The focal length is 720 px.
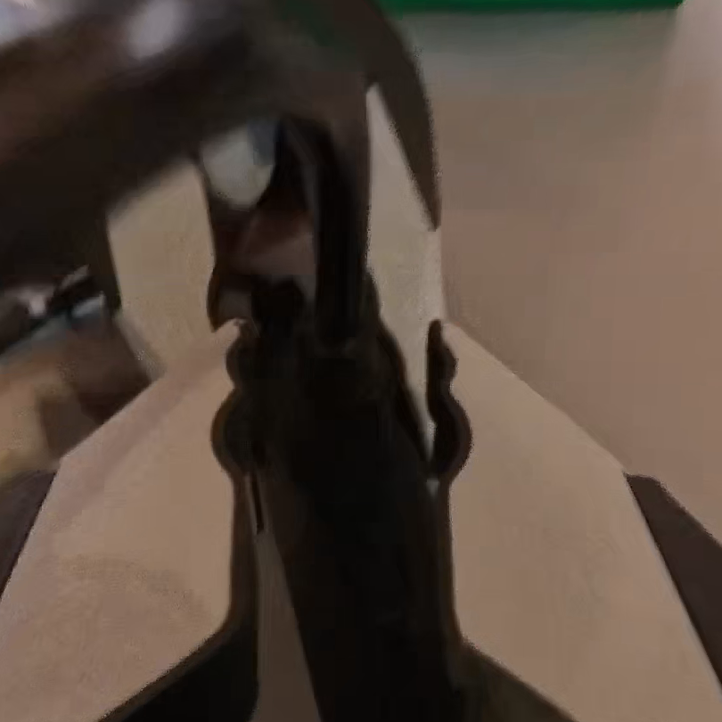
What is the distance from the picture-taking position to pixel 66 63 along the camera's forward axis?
52mm

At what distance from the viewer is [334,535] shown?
15.3 centimetres

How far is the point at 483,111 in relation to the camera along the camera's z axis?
0.361 meters

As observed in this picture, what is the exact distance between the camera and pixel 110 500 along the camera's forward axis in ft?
0.288

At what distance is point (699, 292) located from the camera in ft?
0.931

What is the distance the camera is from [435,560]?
0.172 meters
